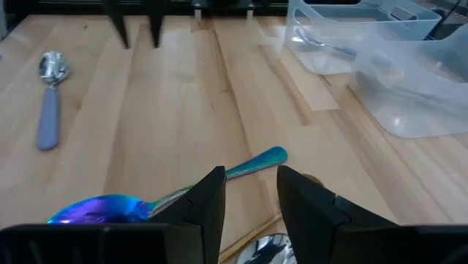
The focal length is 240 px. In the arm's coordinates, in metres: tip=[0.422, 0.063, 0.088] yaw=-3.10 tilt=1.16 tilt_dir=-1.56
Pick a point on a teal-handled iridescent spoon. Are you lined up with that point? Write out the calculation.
Teal-handled iridescent spoon: at (111, 208)
Going straight down, the gripper lands at: (238, 253)
Error right in the picture ≈ -0.095 m
Error up in the picture ≈ 0.020 m
Picture right, in the arm's axes = (cos(yaw), sin(yaw)) = (cos(-3.10), sin(-3.10)) = (-0.999, -0.042)
Picture up, in the arm's axes = (-sin(yaw), cos(yaw)) = (0.042, -0.999)
Move = error right × picture right + error up × picture up = -0.095 × (-0.999, -0.042) + 0.020 × (0.042, -0.999) = (0.096, -0.016) m
New position = tip + move = (0.422, 0.063) + (0.096, -0.016) = (0.518, 0.047) m
Length of the move = √(0.096² + (-0.016)²) = 0.097 m
Lined up (within 0.02 m)? 0.097 ≥ 0.02, so no
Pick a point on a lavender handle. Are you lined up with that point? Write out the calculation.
Lavender handle: at (47, 127)
Going straight down, the gripper lands at: (238, 253)
Error right in the picture ≈ -0.200 m
Error up in the picture ≈ 0.116 m
Picture right, in the arm's axes = (cos(yaw), sin(yaw)) = (cos(-3.10), sin(-3.10)) = (-0.999, -0.042)
Picture up, in the arm's axes = (-sin(yaw), cos(yaw)) = (0.042, -0.999)
Move = error right × picture right + error up × picture up = -0.200 × (-0.999, -0.042) + 0.116 × (0.042, -0.999) = (0.205, -0.107) m
New position = tip + move = (0.422, 0.063) + (0.205, -0.107) = (0.627, -0.044) m
Length of the move = √(0.205² + (-0.107)²) = 0.231 m
Lined up (within 0.02 m)? 0.231 ≥ 0.02, so no
